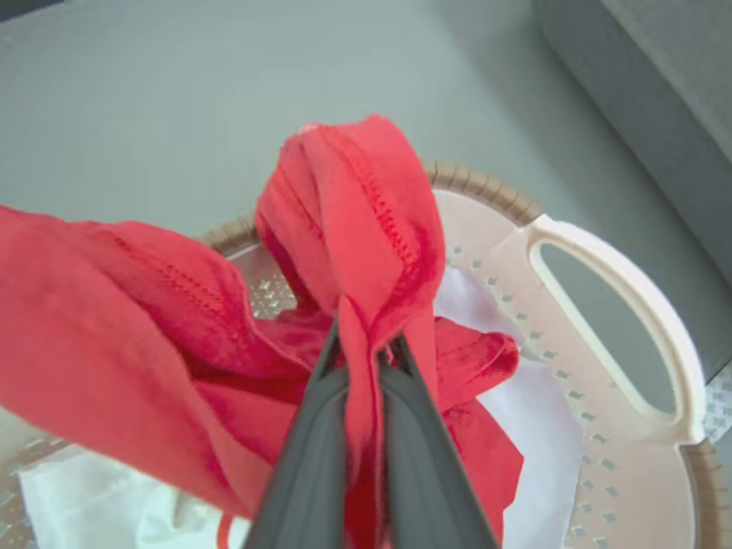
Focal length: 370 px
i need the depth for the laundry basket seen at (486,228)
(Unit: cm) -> Approximately 19 cm
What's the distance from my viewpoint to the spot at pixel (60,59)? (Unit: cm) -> Approximately 33 cm
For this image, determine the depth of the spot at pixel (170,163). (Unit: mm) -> Approximately 318 mm
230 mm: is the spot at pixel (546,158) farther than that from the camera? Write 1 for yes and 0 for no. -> 1
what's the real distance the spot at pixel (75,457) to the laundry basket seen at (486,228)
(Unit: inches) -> Approximately 10 in
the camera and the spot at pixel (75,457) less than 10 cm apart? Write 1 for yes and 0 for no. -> 0
